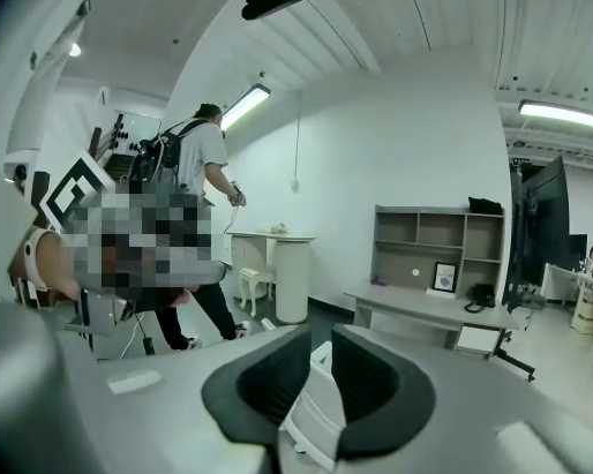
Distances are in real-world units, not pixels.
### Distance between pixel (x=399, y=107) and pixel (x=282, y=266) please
It's about 1.68 m.

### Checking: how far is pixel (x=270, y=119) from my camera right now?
2.29 m or so.

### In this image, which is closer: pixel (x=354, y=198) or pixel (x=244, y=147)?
I'd say pixel (x=354, y=198).

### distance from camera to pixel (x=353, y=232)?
Depth: 1.46 m.

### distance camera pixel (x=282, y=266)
It's about 1.42 m away.

